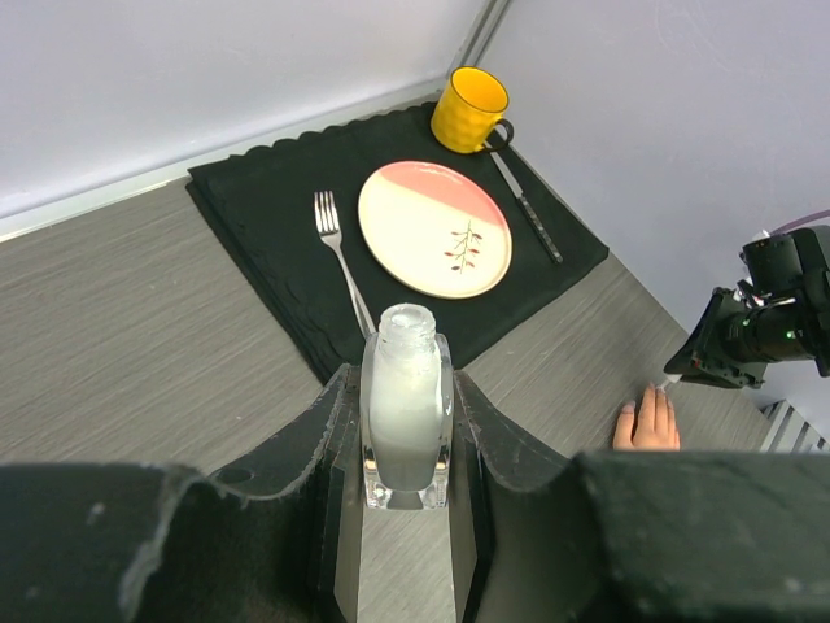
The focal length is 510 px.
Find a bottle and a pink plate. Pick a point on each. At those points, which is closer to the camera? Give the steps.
Bottle: at (407, 366), depth ≈ 11.5 cm
Pink plate: at (433, 227), depth ≈ 64.8 cm
Depths: 11.5 < 64.8
Answer: bottle
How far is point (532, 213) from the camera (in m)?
0.728
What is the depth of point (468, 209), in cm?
68.6
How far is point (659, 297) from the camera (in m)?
0.806
